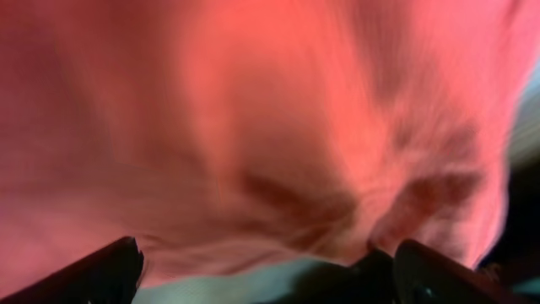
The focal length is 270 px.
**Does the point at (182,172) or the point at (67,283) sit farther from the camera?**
The point at (182,172).

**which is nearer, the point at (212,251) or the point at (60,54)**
The point at (60,54).

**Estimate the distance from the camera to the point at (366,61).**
About 7.5 cm.

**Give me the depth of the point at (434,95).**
About 8.1 cm.

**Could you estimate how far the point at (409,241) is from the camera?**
About 8.8 cm.

